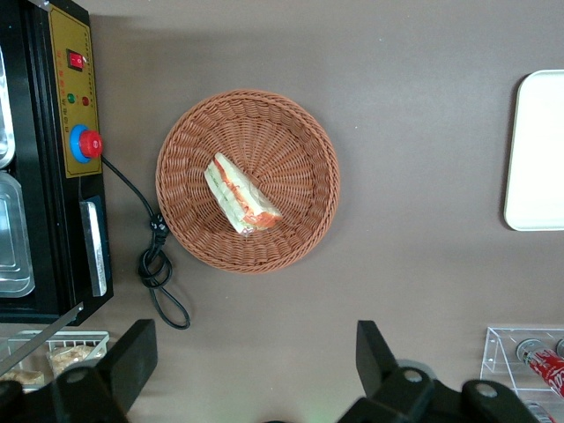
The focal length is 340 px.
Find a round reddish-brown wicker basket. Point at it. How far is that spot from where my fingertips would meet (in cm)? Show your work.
Where the fingertips would meet: at (258, 325), depth ≈ 16.3 cm
Round reddish-brown wicker basket: at (300, 132), depth ≈ 54.6 cm
Ahead = object depth - fingertip depth = 54.6 - 16.3 = 38.3 cm
Right of the fingertips ≈ 3.7 cm
Down from the fingertips ≈ -18.6 cm
Total distance = √(ahead² + right² + down²) = √(38.3² + 3.7² + (-18.6)²) = 42.7 cm
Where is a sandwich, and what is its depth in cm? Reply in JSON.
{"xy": [240, 195], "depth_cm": 49.8}
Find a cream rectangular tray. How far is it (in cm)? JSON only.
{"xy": [538, 151], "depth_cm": 57.2}
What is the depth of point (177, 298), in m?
0.644
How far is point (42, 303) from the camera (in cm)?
47.8
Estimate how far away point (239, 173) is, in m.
0.528
